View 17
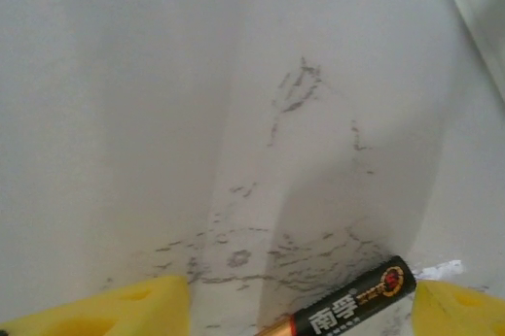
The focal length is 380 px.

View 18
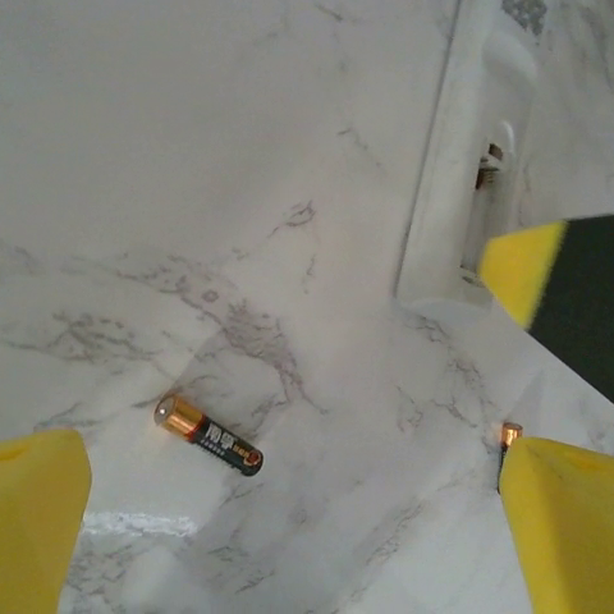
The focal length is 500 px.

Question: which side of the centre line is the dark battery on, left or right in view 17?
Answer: right

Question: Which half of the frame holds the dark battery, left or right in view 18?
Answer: left

